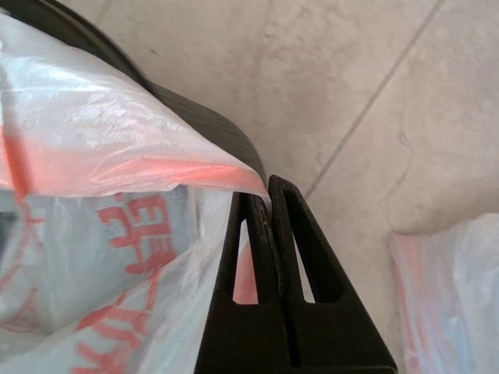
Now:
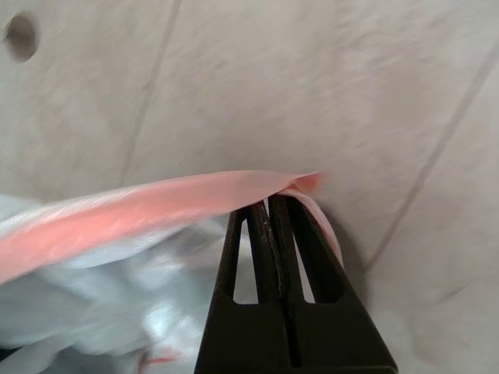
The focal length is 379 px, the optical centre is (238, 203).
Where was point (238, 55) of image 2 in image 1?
[172, 44]
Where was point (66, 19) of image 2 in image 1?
out of view
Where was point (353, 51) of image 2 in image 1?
[274, 60]
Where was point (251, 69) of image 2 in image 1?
[182, 59]
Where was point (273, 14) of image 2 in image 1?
[209, 12]
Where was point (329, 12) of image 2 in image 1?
[257, 21]
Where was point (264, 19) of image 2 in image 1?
[200, 15]
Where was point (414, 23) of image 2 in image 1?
[326, 45]
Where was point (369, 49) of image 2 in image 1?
[287, 61]
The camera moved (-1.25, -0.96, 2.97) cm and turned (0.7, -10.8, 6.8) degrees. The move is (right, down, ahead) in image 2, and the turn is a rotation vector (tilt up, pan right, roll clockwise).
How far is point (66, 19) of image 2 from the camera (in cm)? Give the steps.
In image 1: out of view, so can't triangulate
Estimated depth ≈ 45.4 cm
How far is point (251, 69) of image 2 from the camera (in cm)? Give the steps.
In image 1: (182, 59)
Lens distortion: small
Corrected for the turn = (182, 59) rotated by (-0.7, 10.8, -6.8) degrees = (238, 70)
Disparity in x = 238 - 251 = -13 px
Pixels from centre = 238 - 238 = 0 px
Depth = (focal length * move right - pixels from centre * move ahead) / disparity = (379 * (-1.25) - 0 * 2.97) / (-13) = (-473.75 - 0) / (-13) = -473.75 / (-13) = 36.4 cm
